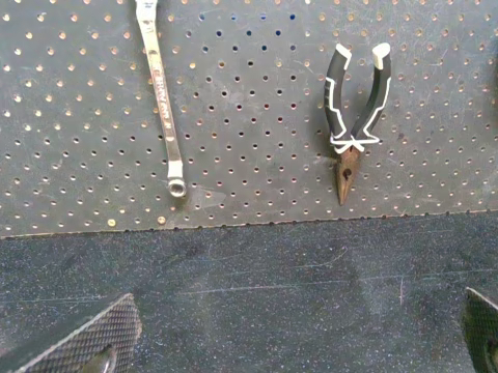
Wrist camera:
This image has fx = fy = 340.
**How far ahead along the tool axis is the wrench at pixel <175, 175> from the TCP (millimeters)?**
221 mm

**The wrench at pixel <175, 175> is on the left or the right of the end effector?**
Left

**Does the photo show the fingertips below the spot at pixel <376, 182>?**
Yes

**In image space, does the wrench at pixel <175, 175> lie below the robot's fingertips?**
No

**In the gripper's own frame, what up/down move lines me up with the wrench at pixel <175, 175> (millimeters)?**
Down: 62 mm

